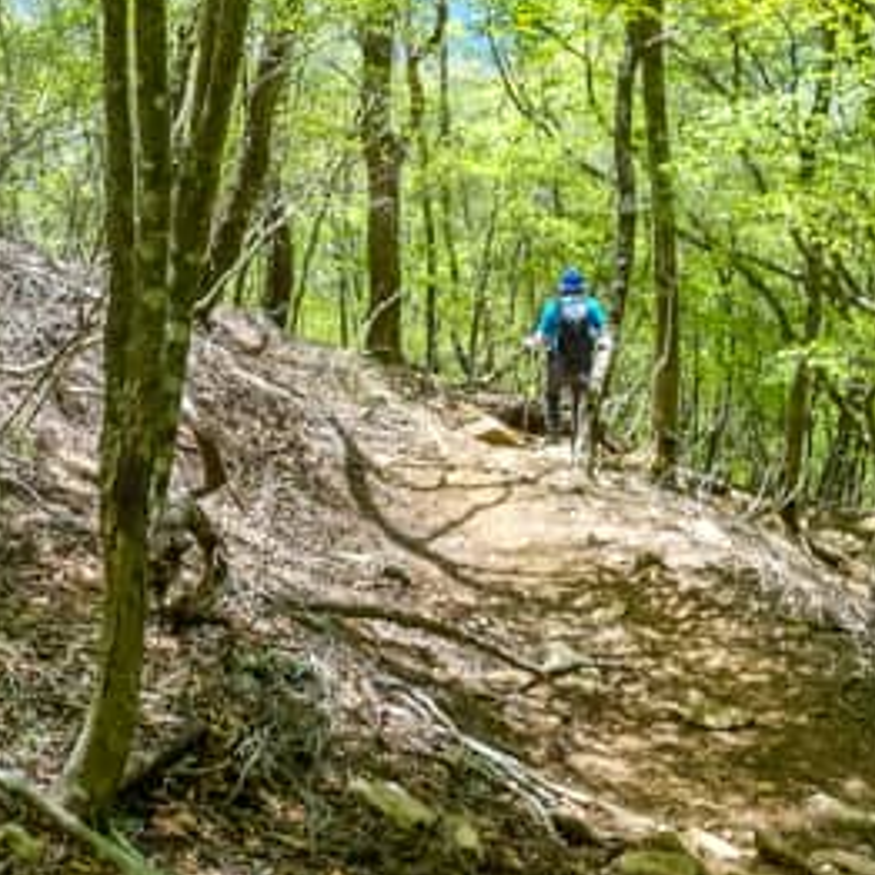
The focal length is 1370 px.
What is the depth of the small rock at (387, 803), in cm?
426.6
